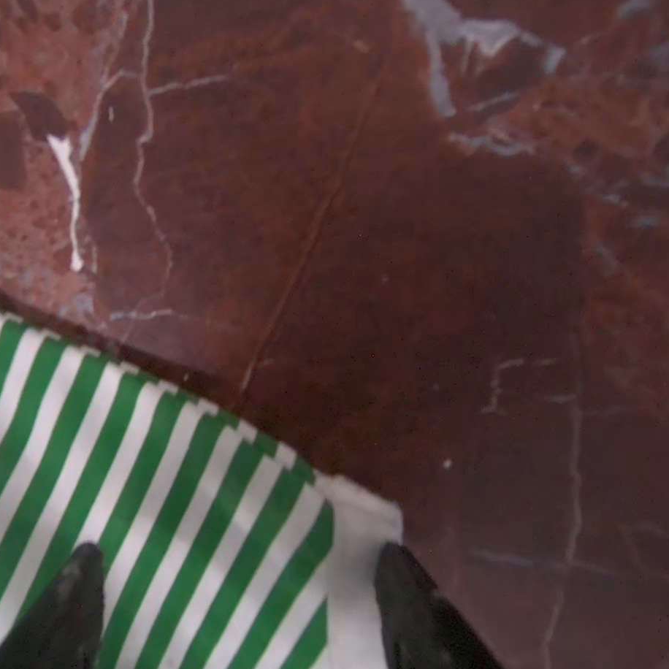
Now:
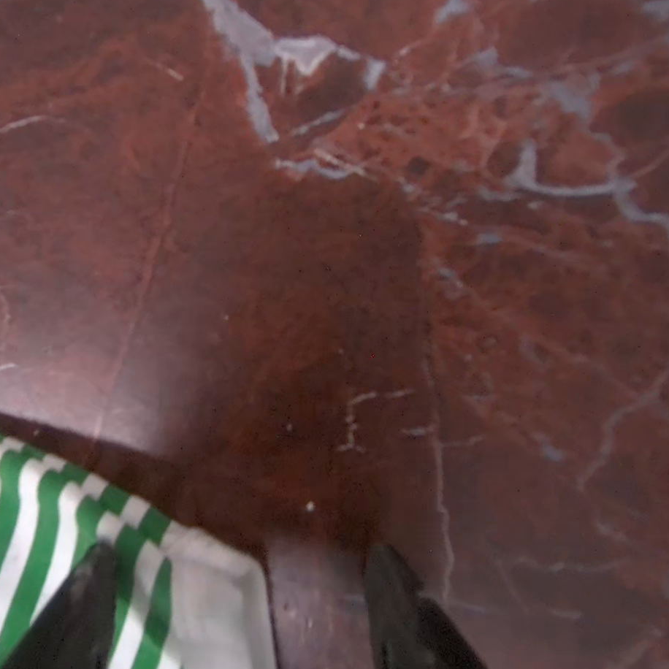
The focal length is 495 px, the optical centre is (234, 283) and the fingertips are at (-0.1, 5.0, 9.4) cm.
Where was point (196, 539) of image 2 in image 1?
[345, 484]
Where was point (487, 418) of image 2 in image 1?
[627, 390]
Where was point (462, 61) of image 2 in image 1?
[639, 54]
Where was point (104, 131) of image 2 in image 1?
[285, 95]
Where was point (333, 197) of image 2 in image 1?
[502, 173]
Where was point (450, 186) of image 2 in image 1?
[615, 170]
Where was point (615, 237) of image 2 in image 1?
out of view
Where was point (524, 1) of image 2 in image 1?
out of view
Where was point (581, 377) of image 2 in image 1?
out of view
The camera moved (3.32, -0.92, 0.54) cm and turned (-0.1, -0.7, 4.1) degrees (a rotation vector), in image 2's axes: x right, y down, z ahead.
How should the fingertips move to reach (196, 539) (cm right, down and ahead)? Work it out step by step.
In image 1: (345, 484)
Lens distortion: small
With the camera's turn undone = (345, 484) rotated by (0.1, 0.7, -4.1) degrees = (365, 475)
Disparity in x = 365 - 196 = 169 px
Pixels from centre = 365 - 234 = 131 px
Depth = (focal length * move right - pixels from centre * move ahead) / disparity = (495 * 3.32 - 131 * 0.54) / 169 = (1643.4 - 70.74) / 169 = 1572.66 / 169 = 9.3 cm
Right of the camera ≈ -0.7 cm
Down from the camera ≈ 4.5 cm
Offset = (right, down, depth) - fingertips = (-0.7, 4.5, 9.3) - (-0.1, 5.0, 9.4) = (-0.6, -0.5, -0.1) cm
Between the fingers? yes
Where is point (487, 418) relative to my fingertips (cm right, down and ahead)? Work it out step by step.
In image 1: (627, 390)
Lens distortion: small
With the camera's turn undone = (627, 390) rotated by (0.1, 0.7, -4.1) degrees = (644, 361)
Disparity in x = 644 - 487 = 157 px
Pixels from centre = 644 - 234 = 410 px
Depth = (focal length * move right - pixels from centre * move ahead) / disparity = (495 * 3.32 - 410 * 0.54) / 157 = (1643.4 - 221.4) / 157 = 1422 / 157 = 9.1 cm
Right of the camera ≈ 4.6 cm
Down from the camera ≈ 2.3 cm
Offset = (right, down, depth) - fingertips = (4.6, 2.3, 9.1) - (-0.1, 5.0, 9.4) = (4.7, -2.7, -0.3) cm
Between the fingers? no
